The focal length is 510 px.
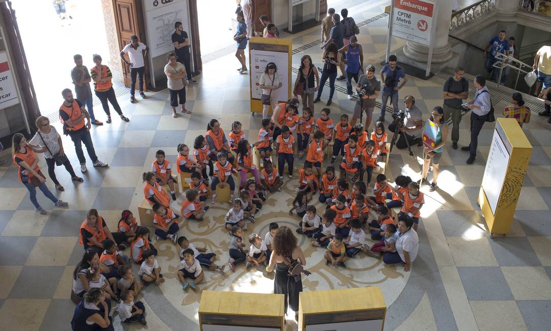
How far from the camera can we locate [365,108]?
390 inches

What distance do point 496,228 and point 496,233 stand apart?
12 centimetres

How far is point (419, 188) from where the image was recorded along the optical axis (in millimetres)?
8703

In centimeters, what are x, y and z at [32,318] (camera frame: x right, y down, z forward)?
(-309, 194, 647)

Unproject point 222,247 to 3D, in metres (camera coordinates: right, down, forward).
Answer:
(-0.78, 1.21, 7.50)

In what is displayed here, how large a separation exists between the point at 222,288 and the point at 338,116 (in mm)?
5178

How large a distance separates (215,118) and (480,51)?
26.4ft

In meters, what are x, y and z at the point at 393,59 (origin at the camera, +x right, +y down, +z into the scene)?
(2.28, -2.06, 9.86)

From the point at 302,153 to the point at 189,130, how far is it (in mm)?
2416

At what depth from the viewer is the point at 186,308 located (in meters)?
6.56

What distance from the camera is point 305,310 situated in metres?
4.82

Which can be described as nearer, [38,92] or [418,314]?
[418,314]

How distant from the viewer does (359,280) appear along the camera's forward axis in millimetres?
6941

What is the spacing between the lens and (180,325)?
634 centimetres

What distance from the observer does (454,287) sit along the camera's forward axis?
22.5 feet

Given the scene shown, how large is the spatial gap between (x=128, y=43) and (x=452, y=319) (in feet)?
28.2

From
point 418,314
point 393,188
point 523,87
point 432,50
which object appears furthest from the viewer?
point 523,87

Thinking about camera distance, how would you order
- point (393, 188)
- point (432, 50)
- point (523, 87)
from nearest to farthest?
point (393, 188)
point (432, 50)
point (523, 87)

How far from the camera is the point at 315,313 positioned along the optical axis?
15.8ft

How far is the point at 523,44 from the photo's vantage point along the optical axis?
1622 centimetres

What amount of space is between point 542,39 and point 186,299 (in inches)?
569

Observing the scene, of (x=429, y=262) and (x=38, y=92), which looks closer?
(x=429, y=262)
